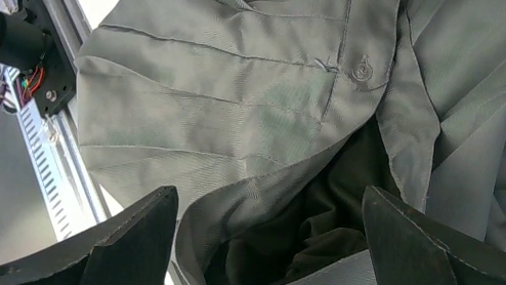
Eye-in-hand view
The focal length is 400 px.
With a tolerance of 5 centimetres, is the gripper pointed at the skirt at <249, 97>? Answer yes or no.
no
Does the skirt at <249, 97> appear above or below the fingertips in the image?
above
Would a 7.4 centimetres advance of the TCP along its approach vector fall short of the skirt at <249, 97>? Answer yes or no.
yes
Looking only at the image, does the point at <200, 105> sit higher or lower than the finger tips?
higher
